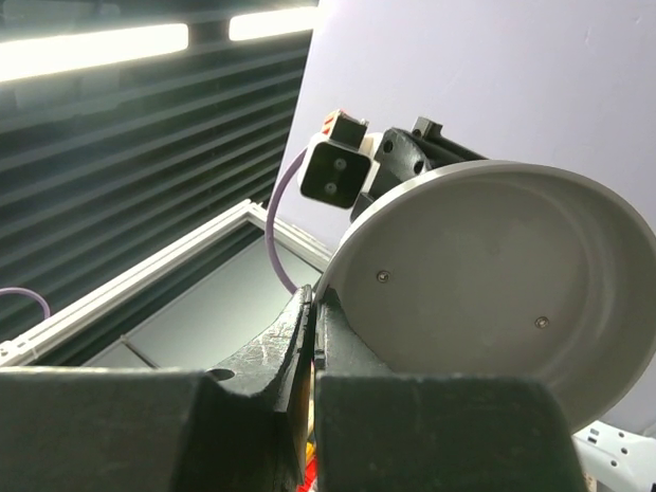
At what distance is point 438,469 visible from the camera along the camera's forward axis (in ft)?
0.096

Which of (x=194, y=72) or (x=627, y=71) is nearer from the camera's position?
(x=627, y=71)

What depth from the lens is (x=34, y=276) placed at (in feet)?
7.986

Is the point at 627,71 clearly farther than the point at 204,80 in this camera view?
No

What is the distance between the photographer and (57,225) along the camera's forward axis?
2407 millimetres

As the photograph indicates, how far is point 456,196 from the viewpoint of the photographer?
5.37 inches

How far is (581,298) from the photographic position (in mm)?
151

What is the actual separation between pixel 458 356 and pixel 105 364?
10.745ft

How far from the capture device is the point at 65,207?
2366 mm

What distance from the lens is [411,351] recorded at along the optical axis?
0.540 ft

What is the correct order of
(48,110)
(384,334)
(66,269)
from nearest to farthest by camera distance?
(384,334)
(48,110)
(66,269)

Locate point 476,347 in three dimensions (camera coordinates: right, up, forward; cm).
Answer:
(5.9, -4.0, 16.5)

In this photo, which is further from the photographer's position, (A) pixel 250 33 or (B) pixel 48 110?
(A) pixel 250 33

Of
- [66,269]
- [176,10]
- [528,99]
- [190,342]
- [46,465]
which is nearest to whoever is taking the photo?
[46,465]

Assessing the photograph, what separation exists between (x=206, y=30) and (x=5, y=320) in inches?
83.30

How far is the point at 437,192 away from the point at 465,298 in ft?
0.150

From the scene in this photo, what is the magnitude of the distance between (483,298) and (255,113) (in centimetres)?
355.1

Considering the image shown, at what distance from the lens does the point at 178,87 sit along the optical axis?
255.3cm

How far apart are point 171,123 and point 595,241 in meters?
2.944

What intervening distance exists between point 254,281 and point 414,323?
3518 millimetres

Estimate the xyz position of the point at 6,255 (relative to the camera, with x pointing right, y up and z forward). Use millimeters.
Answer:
(-1738, -52, 2244)

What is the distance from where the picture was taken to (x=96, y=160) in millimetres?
2382

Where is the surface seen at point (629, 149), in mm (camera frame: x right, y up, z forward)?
(413, 132, 561)
